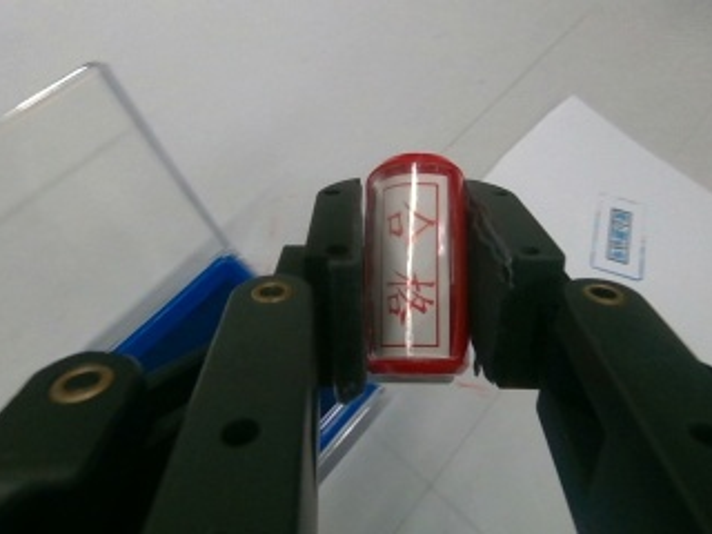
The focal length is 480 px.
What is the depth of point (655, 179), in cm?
24.7
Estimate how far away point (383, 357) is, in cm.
10.1
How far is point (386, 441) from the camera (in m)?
0.187
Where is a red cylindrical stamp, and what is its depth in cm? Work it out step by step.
Position in the image: (414, 225)
Edges: (416, 154), (416, 377)
Apparent size = 377 - 154 = 223 px
Real size ≈ 4.8 cm
Distance = focal length × real size / apparent size = 480 × 4.8 / 223 = 10.3 cm
